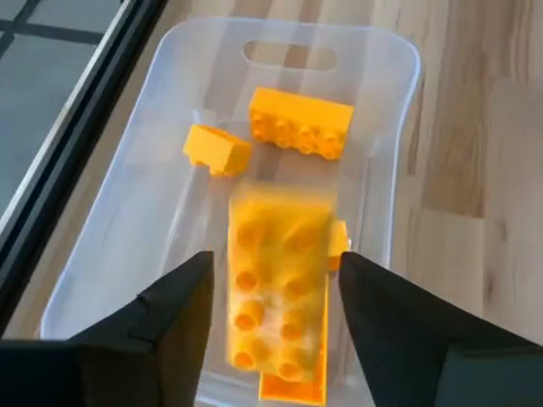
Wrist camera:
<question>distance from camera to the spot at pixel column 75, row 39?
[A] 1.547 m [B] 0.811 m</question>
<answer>A</answer>
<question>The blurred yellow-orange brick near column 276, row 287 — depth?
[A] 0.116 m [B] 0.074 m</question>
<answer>A</answer>
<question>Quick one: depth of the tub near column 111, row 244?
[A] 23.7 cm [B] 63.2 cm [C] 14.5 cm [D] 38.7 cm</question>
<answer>A</answer>
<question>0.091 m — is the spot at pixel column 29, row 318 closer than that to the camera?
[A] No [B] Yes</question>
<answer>A</answer>
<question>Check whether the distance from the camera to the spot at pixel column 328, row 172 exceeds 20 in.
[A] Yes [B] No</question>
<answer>B</answer>
